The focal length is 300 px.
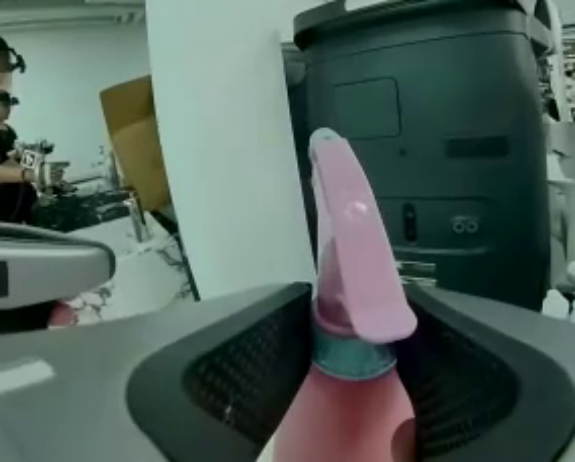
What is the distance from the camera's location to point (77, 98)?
3121mm

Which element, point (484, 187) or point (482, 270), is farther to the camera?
point (482, 270)

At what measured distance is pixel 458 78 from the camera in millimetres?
440

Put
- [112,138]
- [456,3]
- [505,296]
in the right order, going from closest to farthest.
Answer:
1. [456,3]
2. [505,296]
3. [112,138]

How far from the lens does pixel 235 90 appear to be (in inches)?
22.75

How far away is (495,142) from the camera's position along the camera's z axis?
1.489ft

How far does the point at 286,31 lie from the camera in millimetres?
599

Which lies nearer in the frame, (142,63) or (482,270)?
(482,270)

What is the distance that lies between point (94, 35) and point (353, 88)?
13.098 ft

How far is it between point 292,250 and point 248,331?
66.5cm

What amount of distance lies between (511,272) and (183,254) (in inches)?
32.58

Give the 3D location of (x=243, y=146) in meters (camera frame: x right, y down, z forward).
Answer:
(-0.093, -0.168, 0.620)

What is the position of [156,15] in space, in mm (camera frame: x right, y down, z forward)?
(-315, -447, 561)

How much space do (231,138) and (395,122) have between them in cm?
33.2

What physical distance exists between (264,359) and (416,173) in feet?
1.82

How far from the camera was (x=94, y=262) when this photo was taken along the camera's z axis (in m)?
0.18

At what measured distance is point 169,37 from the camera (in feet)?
1.77

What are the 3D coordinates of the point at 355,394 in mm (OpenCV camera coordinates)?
(21, 57, 103)

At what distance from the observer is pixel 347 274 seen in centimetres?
8.0

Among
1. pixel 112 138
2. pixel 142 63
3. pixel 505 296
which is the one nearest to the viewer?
pixel 505 296

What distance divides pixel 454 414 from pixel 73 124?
4148mm

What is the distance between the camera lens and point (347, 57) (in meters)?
0.56
